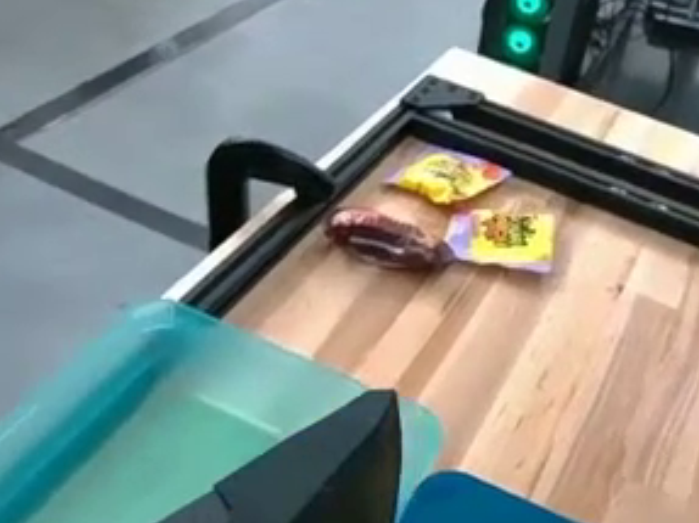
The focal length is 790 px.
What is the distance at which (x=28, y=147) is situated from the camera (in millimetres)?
2181

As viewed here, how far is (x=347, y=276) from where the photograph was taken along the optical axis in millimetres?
583

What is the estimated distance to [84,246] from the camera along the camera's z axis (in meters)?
1.906

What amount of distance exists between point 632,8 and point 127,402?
2.492m

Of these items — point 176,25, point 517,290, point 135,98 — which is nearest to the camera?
point 517,290

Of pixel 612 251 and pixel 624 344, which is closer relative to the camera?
pixel 624 344

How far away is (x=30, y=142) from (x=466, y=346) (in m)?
1.897

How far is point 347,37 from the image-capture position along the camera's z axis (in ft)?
9.039

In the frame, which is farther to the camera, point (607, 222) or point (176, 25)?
point (176, 25)

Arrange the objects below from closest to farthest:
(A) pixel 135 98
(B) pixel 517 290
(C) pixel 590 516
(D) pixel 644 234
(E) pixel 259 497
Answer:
(E) pixel 259 497 < (C) pixel 590 516 < (B) pixel 517 290 < (D) pixel 644 234 < (A) pixel 135 98

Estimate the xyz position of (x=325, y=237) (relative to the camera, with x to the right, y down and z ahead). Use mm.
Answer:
(-16, -18, 611)

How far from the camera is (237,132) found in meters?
2.293

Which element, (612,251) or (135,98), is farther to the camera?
(135,98)

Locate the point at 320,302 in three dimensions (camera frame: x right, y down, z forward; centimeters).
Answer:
(-1.8, 2.9, 56.0)

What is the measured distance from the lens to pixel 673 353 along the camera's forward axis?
0.534 m

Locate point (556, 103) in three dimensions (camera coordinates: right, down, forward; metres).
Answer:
(0.208, -0.160, 0.779)

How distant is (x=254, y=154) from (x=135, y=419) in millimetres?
221

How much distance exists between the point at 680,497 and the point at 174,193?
1.762m

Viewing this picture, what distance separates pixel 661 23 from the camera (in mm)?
2462

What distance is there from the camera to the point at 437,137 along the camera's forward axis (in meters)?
0.713

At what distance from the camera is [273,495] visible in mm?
75

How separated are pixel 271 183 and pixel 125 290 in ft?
4.043

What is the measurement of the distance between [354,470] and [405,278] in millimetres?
501
